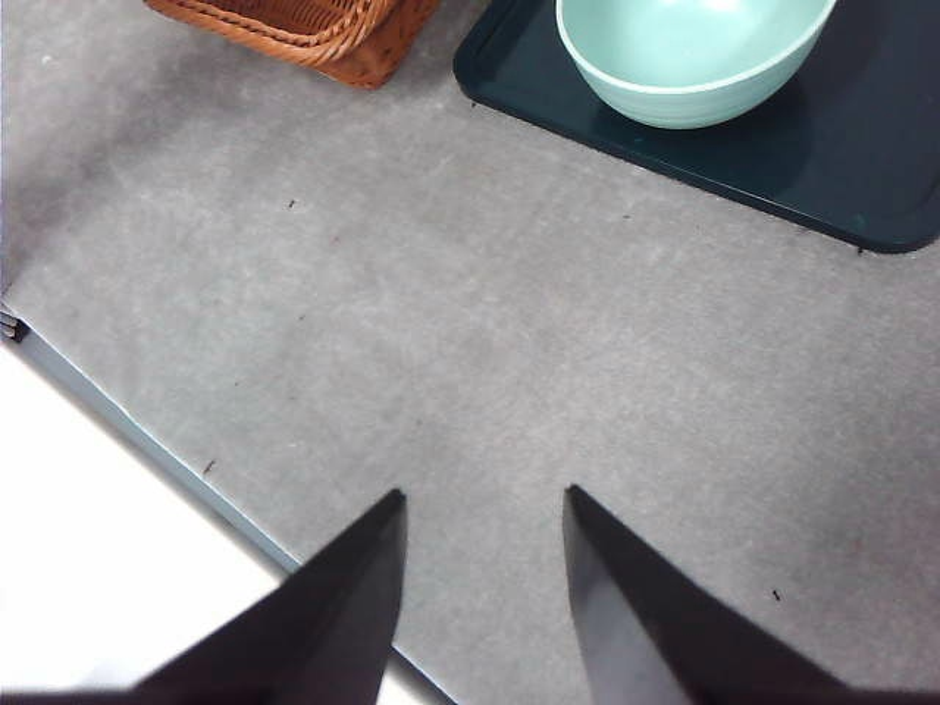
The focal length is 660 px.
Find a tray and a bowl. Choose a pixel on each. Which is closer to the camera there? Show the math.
Tray: at (868, 163), depth: about 29.6 cm
Bowl: at (691, 53), depth: about 34.3 cm
Comparison: 29.6 < 34.3
Answer: tray
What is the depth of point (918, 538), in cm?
24.6
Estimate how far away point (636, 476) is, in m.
0.28
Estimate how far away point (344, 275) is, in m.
0.36
